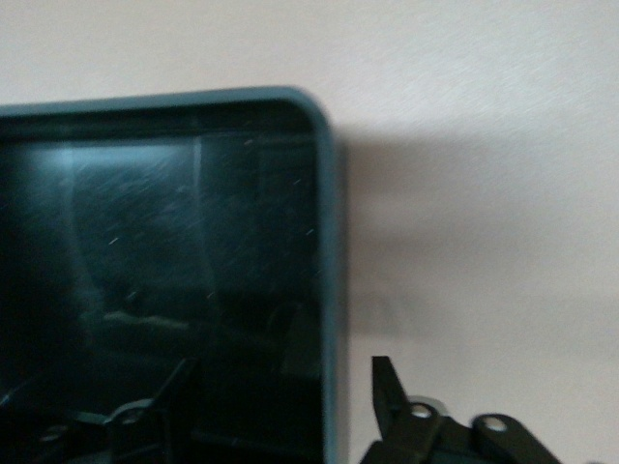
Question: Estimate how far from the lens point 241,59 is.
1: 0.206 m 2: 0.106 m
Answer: 1

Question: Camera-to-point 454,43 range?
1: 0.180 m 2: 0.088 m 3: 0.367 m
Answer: 1

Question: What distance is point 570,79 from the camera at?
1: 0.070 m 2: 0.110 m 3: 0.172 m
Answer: 3

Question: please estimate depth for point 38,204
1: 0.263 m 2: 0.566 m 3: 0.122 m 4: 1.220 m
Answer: 1

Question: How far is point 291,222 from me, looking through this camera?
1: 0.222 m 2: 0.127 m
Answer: 1

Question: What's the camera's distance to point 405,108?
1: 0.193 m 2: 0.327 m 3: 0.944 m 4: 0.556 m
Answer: 1

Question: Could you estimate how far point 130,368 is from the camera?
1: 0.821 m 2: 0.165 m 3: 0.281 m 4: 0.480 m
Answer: 3

